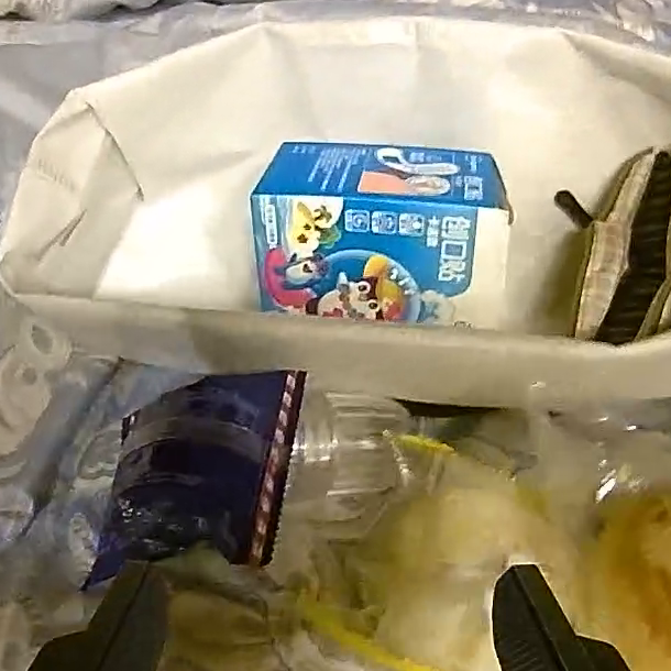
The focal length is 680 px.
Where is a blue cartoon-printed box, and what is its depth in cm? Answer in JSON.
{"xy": [362, 232], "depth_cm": 25.8}
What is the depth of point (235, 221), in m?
0.346
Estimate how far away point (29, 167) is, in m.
0.268
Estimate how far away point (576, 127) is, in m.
0.273
